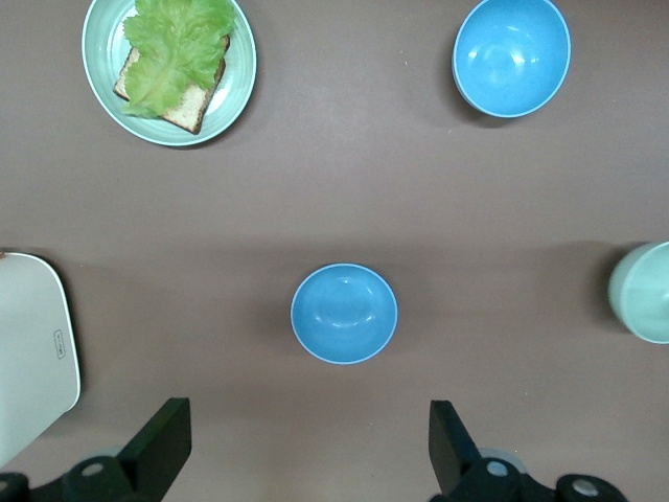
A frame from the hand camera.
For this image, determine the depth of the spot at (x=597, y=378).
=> 0.595m
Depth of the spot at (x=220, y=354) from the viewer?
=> 0.572m
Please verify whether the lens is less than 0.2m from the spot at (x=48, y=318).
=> nope
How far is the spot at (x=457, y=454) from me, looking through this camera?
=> 0.115m
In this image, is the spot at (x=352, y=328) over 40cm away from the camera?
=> yep
